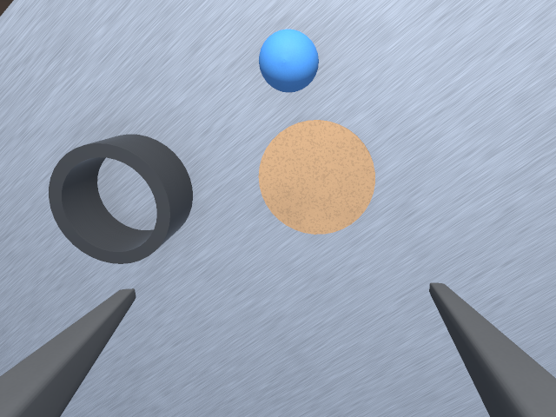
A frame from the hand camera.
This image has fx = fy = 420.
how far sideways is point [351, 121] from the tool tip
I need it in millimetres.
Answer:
right by 45
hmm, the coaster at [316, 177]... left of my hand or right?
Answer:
right
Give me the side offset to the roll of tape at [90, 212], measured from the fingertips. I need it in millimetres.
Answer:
left by 173
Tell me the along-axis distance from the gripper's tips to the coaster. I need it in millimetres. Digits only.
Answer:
194
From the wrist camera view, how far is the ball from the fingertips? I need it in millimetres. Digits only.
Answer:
178
